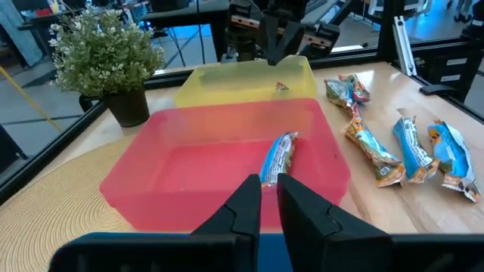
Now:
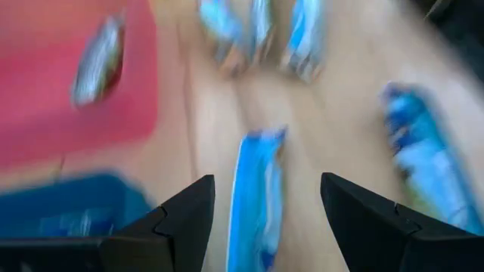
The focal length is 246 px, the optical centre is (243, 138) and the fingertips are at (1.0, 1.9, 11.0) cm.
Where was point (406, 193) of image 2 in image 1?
out of view
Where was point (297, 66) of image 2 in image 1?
[464, 187]
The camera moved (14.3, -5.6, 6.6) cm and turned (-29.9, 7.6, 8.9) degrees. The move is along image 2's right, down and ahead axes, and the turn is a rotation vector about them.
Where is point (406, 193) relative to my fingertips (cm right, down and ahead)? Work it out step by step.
Same point in image 1: out of view, so can't triangulate
Estimated depth ~ 16.0 cm
Right of the camera = (x - centre x) * depth / focal length = (406 - 243) * 16.0 / 246 = 10.6 cm
Down from the camera = (y - centre y) * depth / focal length = (193 - 138) * 16.0 / 246 = 3.6 cm
From the fingertips = (right, down, depth) - fingertips = (10.6, 3.6, 16.0) - (1.0, 1.9, 11.0) = (9.6, 1.7, 5.0) cm
Would the fingertips close on that exact spot? no
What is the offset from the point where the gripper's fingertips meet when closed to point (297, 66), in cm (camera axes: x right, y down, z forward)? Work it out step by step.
Same point in image 1: (464, 187)
Lens distortion: small
Without the rotation = (464, 187) rotated by (29.9, -7.6, -8.9) degrees = (418, 25)
Parallax in x = 418 - 297 = 121 px
Pixels from centre = 418 - 243 = 175 px
Depth = (focal length * move right - pixels from centre * move ahead) / parallax = (246 * 14.3 - 175 * 6.6) / 121 = (3517.8 - 1155) / 121 = 2362.8 / 121 = 19.5 cm
Right of the camera = (x - centre x) * depth / focal length = (297 - 243) * 19.5 / 246 = 4.3 cm
Down from the camera = (y - centre y) * depth / focal length = (66 - 138) * 19.5 / 246 = -5.7 cm
From the fingertips = (right, down, depth) - fingertips = (4.3, -5.7, 19.5) - (1.0, 1.9, 11.0) = (3.3, -7.6, 8.5) cm
Would the fingertips close on that exact spot? no
